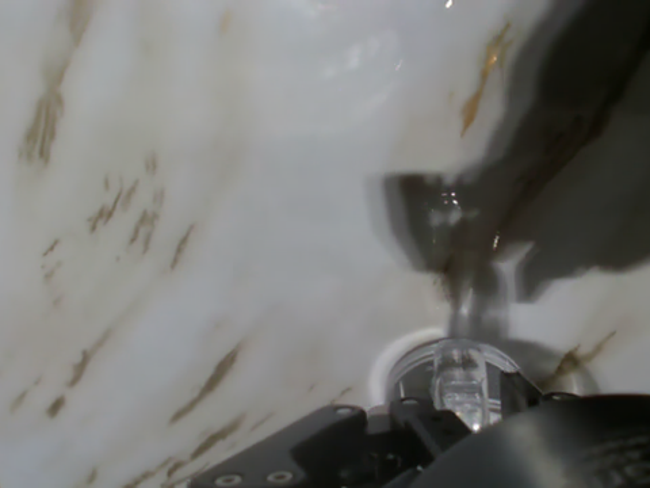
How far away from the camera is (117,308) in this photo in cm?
31.6

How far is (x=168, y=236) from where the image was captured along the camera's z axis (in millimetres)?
291

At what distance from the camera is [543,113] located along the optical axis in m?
0.239

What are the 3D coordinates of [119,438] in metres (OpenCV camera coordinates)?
(-0.118, 0.112, 0.363)

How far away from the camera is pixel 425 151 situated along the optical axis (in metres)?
0.254

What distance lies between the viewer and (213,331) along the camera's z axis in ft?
1.032

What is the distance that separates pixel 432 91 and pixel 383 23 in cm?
3.2

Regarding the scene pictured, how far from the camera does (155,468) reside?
37.2 centimetres

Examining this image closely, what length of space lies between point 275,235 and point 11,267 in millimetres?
135

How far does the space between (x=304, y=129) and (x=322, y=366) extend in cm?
12.7

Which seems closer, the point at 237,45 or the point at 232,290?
the point at 237,45

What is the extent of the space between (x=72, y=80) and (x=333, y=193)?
0.117 m

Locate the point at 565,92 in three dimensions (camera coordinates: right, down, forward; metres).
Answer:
(0.093, -0.059, 0.234)

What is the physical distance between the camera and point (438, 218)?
0.878 feet

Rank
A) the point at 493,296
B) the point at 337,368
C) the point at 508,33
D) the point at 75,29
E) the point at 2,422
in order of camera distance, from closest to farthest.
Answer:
the point at 508,33 < the point at 75,29 < the point at 493,296 < the point at 337,368 < the point at 2,422

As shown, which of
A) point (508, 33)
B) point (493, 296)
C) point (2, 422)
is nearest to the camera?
point (508, 33)

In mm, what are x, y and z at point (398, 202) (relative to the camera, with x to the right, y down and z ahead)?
(32, -18, 267)

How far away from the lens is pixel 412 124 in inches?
9.80

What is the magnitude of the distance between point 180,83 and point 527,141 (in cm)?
14.3

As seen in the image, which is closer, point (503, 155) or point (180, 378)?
point (503, 155)

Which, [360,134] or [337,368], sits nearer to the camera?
[360,134]

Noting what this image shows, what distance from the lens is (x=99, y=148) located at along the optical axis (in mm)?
274
